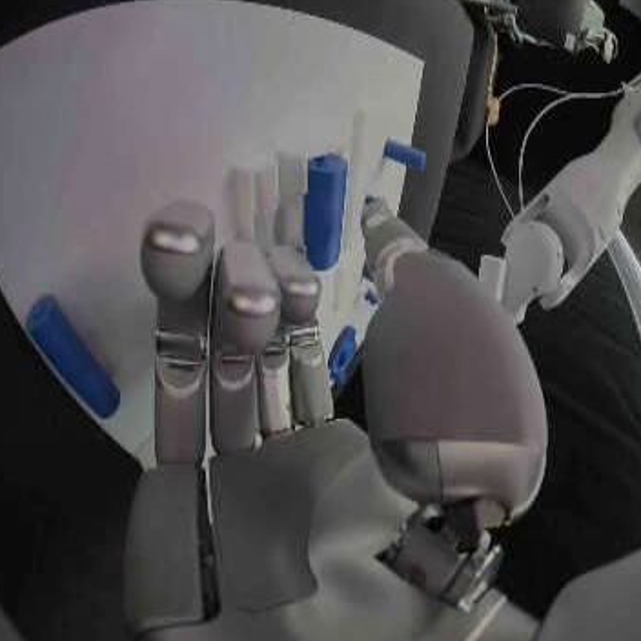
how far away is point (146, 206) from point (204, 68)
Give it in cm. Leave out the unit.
5.1

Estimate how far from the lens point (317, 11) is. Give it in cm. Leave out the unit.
9.8

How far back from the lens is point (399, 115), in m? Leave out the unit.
0.217

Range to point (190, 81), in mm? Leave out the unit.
70

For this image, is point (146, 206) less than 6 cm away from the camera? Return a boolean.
false

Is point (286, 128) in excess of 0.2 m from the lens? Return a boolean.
false

